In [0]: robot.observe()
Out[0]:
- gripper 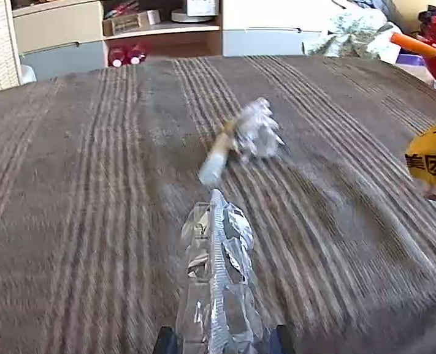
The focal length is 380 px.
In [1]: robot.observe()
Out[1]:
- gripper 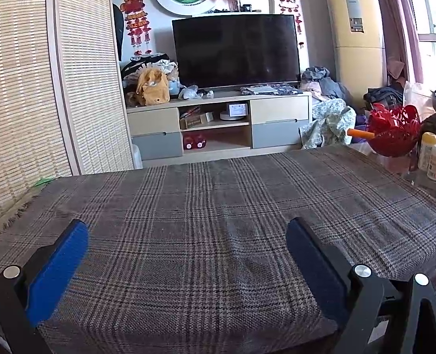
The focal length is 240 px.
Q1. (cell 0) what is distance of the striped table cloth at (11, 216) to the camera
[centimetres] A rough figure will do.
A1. 27 centimeters

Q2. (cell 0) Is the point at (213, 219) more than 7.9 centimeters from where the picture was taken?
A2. yes

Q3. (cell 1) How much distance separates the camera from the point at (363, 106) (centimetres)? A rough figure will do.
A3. 174 centimeters

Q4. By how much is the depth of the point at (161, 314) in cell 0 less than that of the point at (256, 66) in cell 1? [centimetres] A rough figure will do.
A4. 171 centimeters

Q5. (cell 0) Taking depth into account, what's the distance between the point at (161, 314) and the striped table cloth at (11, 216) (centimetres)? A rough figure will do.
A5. 16 centimeters

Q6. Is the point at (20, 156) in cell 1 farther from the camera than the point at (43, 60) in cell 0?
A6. no

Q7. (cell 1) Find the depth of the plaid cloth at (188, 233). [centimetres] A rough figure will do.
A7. 41 centimeters

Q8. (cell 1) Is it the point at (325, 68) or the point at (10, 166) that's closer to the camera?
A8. the point at (10, 166)

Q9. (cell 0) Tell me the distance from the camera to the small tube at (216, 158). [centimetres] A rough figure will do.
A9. 31 centimeters

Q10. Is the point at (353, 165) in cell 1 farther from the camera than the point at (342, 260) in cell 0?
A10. yes

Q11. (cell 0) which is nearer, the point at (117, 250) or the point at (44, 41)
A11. the point at (117, 250)

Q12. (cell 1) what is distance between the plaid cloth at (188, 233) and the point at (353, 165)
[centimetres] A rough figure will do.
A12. 48 centimeters

